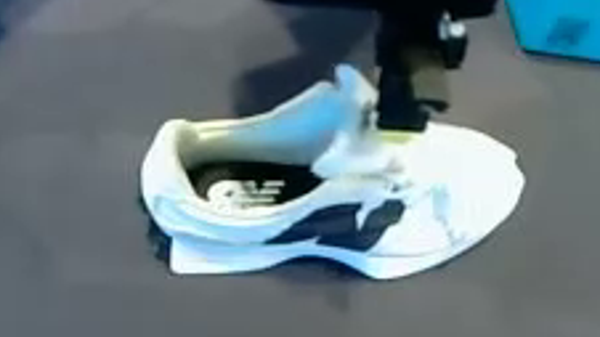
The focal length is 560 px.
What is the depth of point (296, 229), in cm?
37.0
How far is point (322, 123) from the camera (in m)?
0.38
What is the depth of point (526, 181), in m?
0.47
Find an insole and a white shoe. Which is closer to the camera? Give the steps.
Insole: pixel (234, 187), depth ≈ 40.8 cm
White shoe: pixel (306, 208), depth ≈ 35.3 cm
Compare the depths: 35.3 < 40.8
Closer: white shoe
